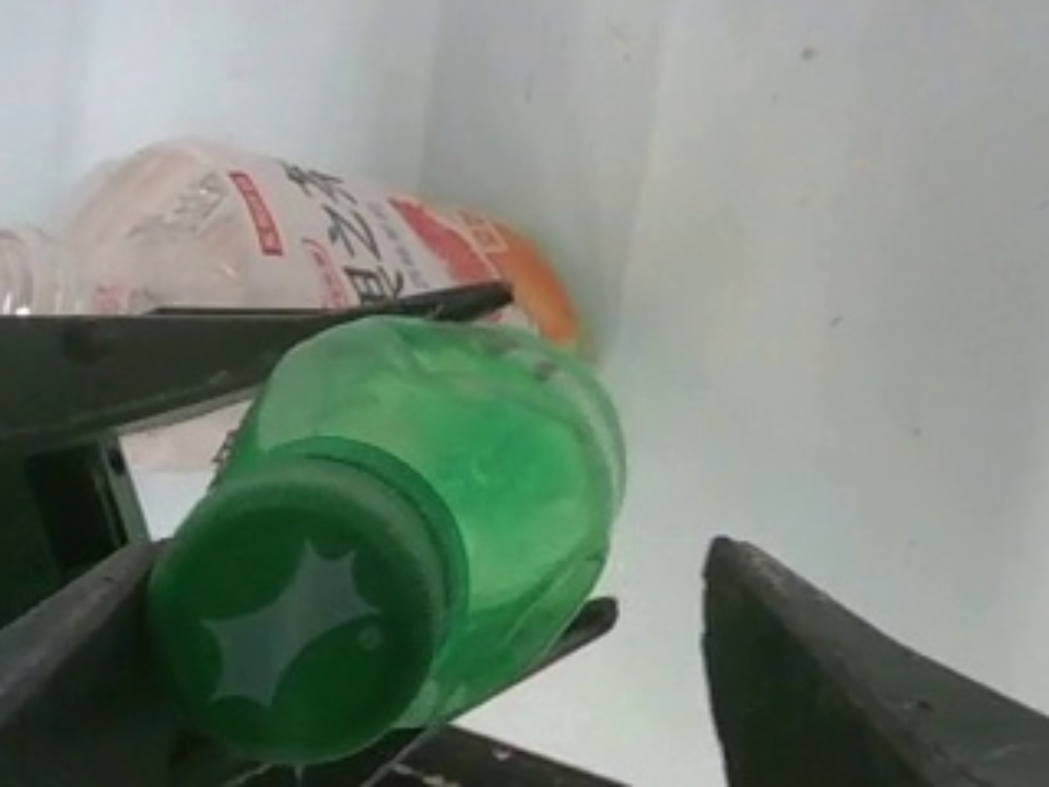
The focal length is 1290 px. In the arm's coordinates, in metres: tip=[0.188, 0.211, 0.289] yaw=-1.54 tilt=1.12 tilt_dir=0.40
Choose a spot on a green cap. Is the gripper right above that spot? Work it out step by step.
Green cap: pixel (299, 591)
Where the gripper would land: (439, 573)
Gap right in the picture ≈ 0.007 m (as if seen from straight overhead; perspective puts the point's pixel left of the landing spot)
Gap up in the picture ≈ -0.002 m
Picture right, in the arm's axes = (cos(yaw), sin(yaw)) = (cos(-1.54), sin(-1.54)) = (0.031, -1.000)
Picture up, in the arm's axes = (-sin(yaw), cos(yaw)) = (1.000, 0.031)
Move = gap right × picture right + gap up × picture up = 0.007 × (0.031, -1.000) + (-0.002) × (1.000, 0.031) = (-0.002, -0.007) m
Goal = tip + move = (0.188, 0.211) + (-0.002, -0.007) = (0.186, 0.204) m
Length of the move = √((-0.002)² + (-0.007)²) = 0.007 m
Lined up (within 0.02 m)? 0.007 < 0.02, so yes
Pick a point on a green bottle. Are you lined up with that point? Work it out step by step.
Green bottle: pixel (395, 542)
Where the gripper would land: (439, 573)
Gap right in the picture ≈ 0.014 m (as if seen from straight overhead; perspective puts the point's pixel left of the landing spot)
Gap up in the picture ≈ 0.003 m
Picture right, in the arm's axes = (cos(yaw), sin(yaw)) = (cos(-1.54), sin(-1.54)) = (0.031, -1.000)
Picture up, in the arm's axes = (-sin(yaw), cos(yaw)) = (1.000, 0.031)
Move = gap right × picture right + gap up × picture up = 0.014 × (0.031, -1.000) + 0.003 × (1.000, 0.031) = (0.003, -0.014) m
Goal = tip + move = (0.188, 0.211) + (0.003, -0.014) = (0.191, 0.197) m
Length of the move = √(0.003² + (-0.014)²) = 0.014 m
Lined up (within 0.02 m)? 0.014 < 0.02, so yes
